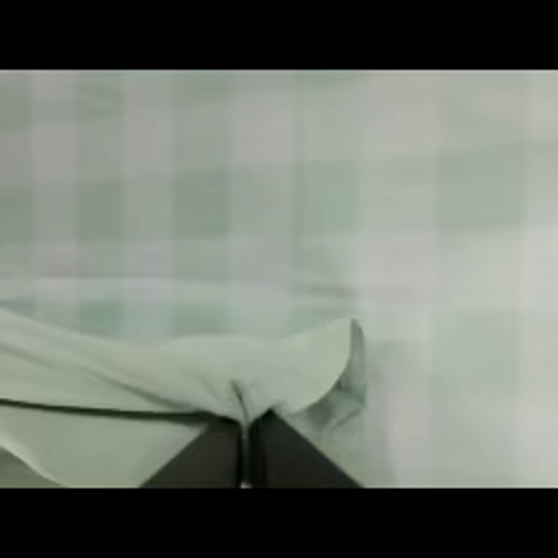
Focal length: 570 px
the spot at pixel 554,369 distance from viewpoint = 28 cm
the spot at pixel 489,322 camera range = 29 cm
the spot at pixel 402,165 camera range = 31 cm
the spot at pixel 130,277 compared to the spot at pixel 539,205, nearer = the spot at pixel 539,205
